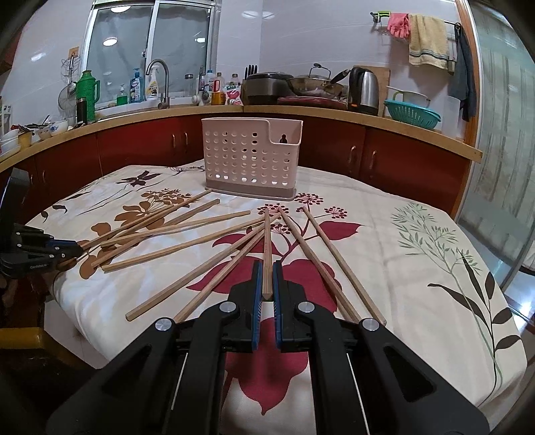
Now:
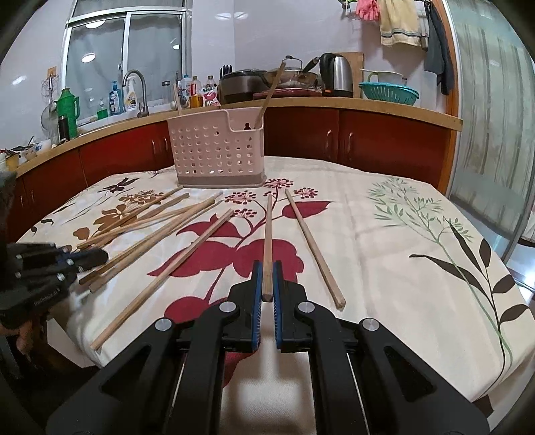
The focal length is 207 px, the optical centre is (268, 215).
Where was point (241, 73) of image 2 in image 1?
[267, 75]
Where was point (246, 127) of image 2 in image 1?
[283, 139]
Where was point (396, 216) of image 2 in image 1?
[417, 245]
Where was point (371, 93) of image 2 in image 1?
[396, 112]
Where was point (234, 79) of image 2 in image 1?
[259, 81]
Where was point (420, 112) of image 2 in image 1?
[444, 140]
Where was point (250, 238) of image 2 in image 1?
[290, 257]
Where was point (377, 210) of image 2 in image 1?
[401, 237]
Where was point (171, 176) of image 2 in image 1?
[196, 177]
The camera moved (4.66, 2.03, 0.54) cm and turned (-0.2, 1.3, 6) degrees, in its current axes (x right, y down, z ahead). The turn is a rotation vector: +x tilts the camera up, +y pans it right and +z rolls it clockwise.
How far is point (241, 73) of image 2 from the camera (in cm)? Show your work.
In image 1: (267, 75)
Lens distortion: too large to triangulate
Depth by eye ~ 101.9 cm
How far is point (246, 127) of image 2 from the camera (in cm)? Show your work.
In image 1: (283, 139)
Lens distortion: too large to triangulate
Depth by eye ~ 38.1 cm
